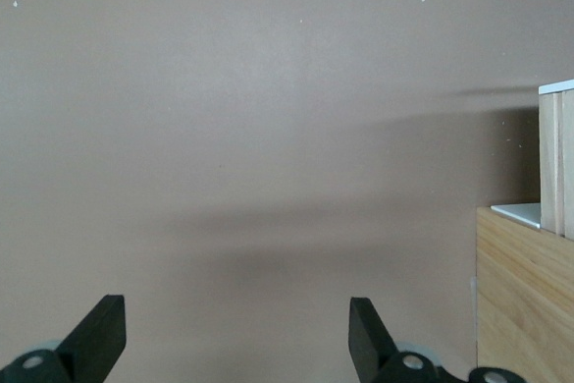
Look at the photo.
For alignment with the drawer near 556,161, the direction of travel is right.
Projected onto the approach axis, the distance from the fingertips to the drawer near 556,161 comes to 25 cm.
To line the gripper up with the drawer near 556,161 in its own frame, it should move 33 cm right and 4 cm up.
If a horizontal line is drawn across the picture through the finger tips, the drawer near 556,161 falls above it.
